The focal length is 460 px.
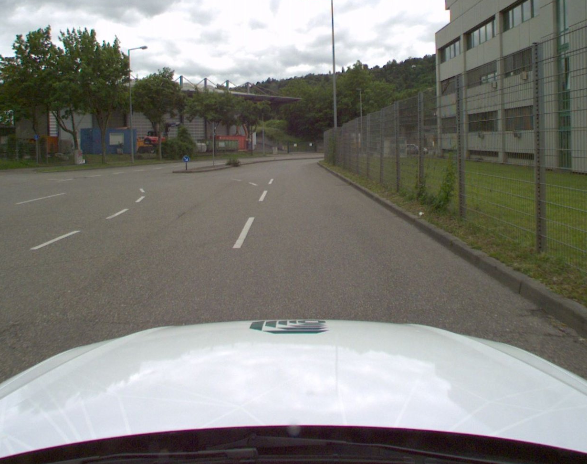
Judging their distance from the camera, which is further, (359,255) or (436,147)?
(436,147)

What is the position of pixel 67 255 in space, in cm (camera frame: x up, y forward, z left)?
(-30, 668, 322)

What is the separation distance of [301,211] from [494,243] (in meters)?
5.04

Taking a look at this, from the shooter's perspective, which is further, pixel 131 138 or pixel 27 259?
pixel 131 138

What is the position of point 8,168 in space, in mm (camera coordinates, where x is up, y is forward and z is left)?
(5109, 37060, 23340)

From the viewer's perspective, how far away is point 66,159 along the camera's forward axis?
45081 millimetres

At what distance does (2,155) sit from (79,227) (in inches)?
1597

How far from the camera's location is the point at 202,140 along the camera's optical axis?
2632 inches

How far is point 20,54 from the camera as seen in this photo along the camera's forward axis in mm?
38104

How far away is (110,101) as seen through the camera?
133ft

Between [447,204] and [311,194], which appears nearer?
[447,204]

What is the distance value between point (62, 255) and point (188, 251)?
1745 mm

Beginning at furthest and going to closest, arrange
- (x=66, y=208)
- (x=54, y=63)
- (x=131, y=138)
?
(x=131, y=138), (x=54, y=63), (x=66, y=208)

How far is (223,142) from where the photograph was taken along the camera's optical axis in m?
68.5

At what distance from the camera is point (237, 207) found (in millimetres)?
11437

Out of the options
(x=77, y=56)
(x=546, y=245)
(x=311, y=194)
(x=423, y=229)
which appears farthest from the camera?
(x=77, y=56)

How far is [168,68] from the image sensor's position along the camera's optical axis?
47.6 m

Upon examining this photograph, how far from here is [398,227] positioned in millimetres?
8499

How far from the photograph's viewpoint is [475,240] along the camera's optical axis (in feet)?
21.7

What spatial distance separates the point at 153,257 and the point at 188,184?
12.1 metres

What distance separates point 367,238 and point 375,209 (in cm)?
340

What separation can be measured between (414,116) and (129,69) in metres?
33.8

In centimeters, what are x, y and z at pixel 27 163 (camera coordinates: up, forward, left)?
(587, 3919, 2305)
